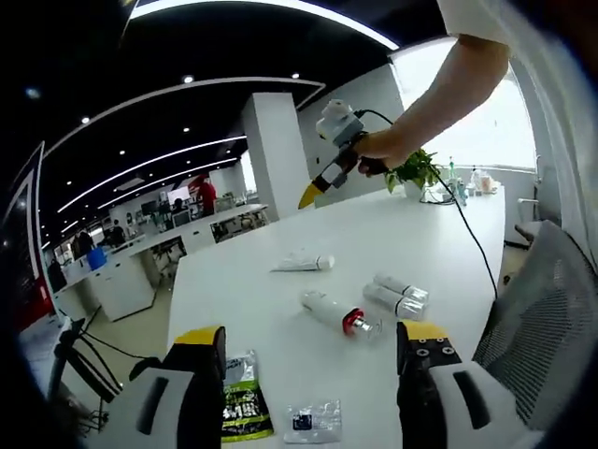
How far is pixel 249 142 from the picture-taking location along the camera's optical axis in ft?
9.672

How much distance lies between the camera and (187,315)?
0.407 m

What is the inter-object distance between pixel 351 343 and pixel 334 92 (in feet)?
12.296

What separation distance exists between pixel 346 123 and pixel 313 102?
3862mm

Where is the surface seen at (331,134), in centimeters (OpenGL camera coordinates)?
(3.9, 17.6, -30.5)

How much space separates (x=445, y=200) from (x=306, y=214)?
0.860 metres

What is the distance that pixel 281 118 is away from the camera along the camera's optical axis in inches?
105.53

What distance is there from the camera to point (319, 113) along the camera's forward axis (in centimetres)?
326.0

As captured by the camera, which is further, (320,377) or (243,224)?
(243,224)

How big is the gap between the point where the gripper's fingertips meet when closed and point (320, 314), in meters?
0.213

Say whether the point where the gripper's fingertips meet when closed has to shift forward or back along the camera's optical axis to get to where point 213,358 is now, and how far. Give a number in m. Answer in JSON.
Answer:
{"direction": "back", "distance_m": 0.052}

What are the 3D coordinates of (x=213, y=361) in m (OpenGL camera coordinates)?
(-0.044, -0.057, -0.070)

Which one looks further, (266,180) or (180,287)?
(266,180)

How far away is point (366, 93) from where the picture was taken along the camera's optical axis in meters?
2.375

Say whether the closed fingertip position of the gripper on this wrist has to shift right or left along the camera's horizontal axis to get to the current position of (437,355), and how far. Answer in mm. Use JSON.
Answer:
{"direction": "right", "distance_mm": 61}

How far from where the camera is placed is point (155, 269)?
2.502 m

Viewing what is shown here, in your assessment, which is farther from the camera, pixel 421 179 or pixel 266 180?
pixel 266 180

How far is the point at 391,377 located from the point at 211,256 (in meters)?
0.866

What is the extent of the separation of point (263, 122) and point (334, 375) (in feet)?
10.112

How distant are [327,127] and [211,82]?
2729 millimetres

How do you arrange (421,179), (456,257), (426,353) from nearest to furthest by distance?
(426,353) → (456,257) → (421,179)

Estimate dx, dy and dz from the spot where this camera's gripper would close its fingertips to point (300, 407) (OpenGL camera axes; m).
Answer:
(-0.007, -0.158, -0.051)

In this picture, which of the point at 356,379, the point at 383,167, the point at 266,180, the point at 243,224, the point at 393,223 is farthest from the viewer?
the point at 243,224

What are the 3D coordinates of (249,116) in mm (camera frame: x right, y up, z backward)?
(-936, 1926, -2640)

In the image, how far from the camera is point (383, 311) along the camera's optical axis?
0.315m

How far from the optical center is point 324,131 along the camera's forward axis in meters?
0.309

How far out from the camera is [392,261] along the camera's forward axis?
47.1 cm
